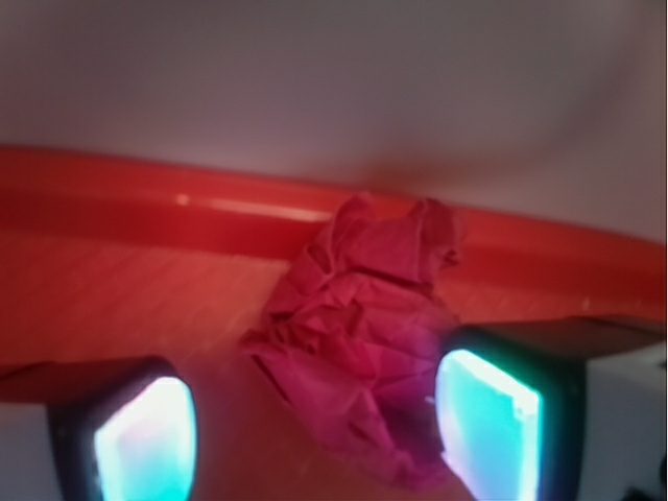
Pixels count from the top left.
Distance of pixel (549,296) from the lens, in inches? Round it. It's roughly 5 inches from the lens.
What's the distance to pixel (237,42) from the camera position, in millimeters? 104 millimeters.
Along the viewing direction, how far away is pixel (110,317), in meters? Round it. Estimated at 0.10 meters.
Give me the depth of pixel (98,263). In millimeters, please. Approximately 103 millimeters.
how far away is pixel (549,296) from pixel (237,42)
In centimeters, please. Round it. Just about 14 centimeters.
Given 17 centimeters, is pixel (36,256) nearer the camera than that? Yes
